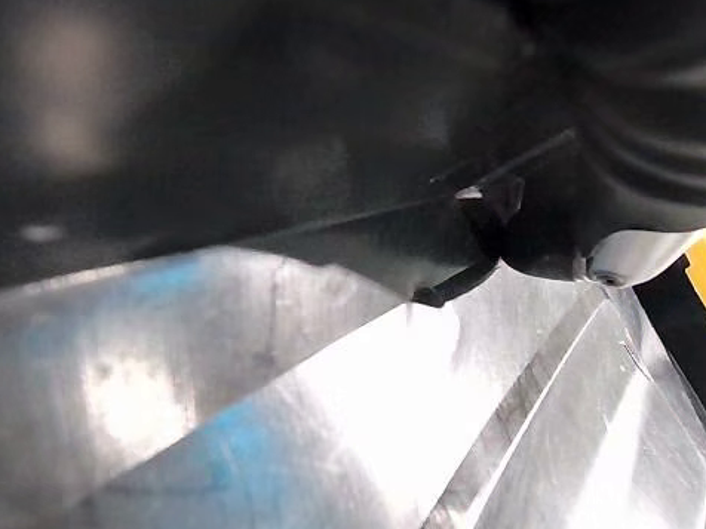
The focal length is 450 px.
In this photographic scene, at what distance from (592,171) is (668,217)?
0.043 ft

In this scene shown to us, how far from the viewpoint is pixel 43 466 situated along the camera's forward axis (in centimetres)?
4.2

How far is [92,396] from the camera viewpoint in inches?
1.82

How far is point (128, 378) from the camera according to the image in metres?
0.049

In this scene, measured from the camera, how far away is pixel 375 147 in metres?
0.071

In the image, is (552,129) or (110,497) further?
(552,129)

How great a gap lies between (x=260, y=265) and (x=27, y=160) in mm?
33

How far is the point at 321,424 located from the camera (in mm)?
62

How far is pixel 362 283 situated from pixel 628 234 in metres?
0.046

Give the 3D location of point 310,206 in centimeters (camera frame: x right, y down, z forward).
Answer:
(-0.7, -0.9, 7.3)

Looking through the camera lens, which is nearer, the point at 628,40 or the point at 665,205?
the point at 628,40

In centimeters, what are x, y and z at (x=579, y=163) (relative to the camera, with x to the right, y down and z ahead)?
(3.6, -1.6, 7.2)

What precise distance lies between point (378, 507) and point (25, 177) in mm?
60

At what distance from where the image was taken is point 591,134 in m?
0.063

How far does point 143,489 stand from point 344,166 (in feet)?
0.163

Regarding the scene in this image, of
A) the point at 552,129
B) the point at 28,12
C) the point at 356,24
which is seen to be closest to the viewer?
the point at 28,12

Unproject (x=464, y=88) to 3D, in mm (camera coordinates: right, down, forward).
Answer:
(16, -26, 66)

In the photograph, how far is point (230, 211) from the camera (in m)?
0.053

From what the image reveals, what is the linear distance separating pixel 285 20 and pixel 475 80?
0.034 m

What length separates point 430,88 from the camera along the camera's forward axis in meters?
0.064

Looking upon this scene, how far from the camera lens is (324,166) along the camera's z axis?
65 millimetres

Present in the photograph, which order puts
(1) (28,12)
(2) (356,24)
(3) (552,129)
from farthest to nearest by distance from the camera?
(3) (552,129) > (2) (356,24) > (1) (28,12)

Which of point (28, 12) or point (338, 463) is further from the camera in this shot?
point (338, 463)
